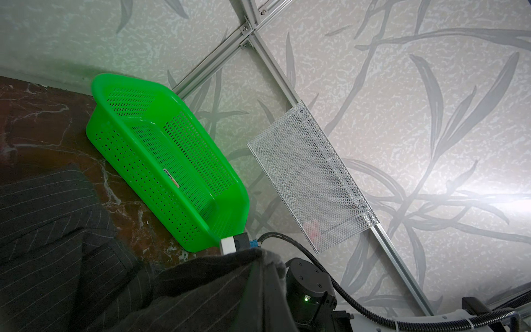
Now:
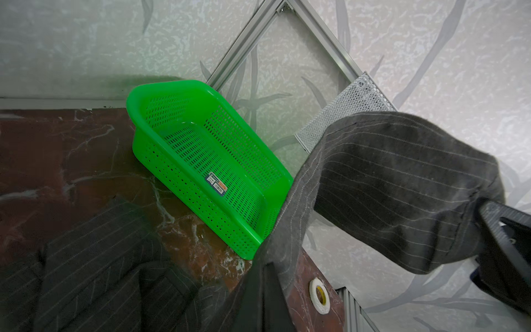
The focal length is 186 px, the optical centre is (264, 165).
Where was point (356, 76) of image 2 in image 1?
[297, 104]
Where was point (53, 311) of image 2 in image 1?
out of view
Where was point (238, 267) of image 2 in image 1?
[181, 257]
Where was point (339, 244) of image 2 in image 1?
[282, 251]
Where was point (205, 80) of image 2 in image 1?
[170, 88]
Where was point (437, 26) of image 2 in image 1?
[352, 80]
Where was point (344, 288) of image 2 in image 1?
hidden
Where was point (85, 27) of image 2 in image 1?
[61, 14]
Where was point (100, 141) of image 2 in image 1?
[51, 117]
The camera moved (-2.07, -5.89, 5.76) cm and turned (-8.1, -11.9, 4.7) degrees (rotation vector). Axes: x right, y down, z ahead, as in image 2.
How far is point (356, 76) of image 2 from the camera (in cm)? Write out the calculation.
Match in image 1: (297, 104)
Lens distortion: small, but non-square pixels can throw off triangulation
Depth by eye ~ 43.2 cm
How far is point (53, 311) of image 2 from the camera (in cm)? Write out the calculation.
Match in image 1: out of view, so can't triangulate
Depth by eye ~ 15.8 cm
